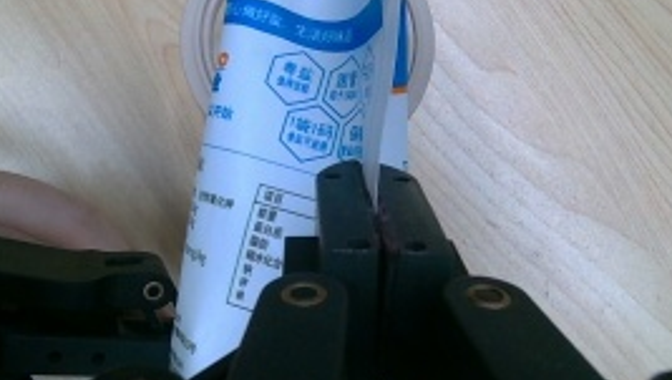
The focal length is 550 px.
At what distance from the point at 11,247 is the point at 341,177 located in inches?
3.27

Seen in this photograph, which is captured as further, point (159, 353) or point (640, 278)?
point (640, 278)

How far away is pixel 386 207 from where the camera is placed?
94 mm

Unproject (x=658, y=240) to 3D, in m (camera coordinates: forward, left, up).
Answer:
(0.273, -0.158, -0.025)

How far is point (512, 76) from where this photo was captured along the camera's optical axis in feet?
0.887

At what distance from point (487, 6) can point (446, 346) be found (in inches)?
9.22

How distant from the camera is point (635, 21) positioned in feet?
0.912

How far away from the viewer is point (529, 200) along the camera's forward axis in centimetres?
26.8

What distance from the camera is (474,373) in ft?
0.213

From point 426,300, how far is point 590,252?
0.218m

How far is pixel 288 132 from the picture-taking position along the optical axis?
0.444 ft

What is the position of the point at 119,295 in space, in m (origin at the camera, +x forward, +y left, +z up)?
(0.131, 0.053, -0.026)

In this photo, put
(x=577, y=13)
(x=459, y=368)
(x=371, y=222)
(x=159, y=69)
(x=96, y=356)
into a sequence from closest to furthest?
(x=459, y=368) → (x=371, y=222) → (x=96, y=356) → (x=159, y=69) → (x=577, y=13)

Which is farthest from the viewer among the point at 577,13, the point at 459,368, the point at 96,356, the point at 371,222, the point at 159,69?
the point at 577,13

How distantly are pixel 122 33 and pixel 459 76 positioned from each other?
162mm

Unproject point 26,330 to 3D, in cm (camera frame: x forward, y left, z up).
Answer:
(12.5, 7.3, -3.3)

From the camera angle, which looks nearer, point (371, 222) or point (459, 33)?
point (371, 222)

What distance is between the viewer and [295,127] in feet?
0.444

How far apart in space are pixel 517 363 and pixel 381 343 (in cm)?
2.7

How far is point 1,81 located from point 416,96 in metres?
0.197

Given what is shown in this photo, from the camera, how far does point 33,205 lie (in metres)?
0.167

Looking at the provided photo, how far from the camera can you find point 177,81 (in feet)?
0.835

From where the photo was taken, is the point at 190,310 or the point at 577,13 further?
the point at 577,13
